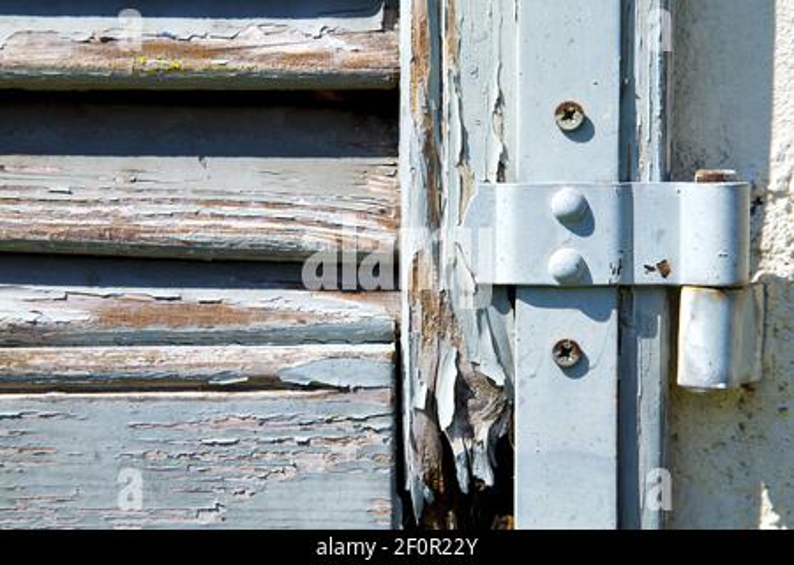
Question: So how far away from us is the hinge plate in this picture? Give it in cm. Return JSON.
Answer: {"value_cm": 57.6}

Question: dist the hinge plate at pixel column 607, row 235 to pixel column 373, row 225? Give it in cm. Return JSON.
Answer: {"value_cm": 8.4}

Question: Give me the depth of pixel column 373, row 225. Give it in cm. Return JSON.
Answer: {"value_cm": 61.3}

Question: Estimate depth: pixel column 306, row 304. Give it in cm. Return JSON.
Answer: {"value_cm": 61.6}

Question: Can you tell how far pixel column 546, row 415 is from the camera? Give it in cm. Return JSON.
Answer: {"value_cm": 58.9}

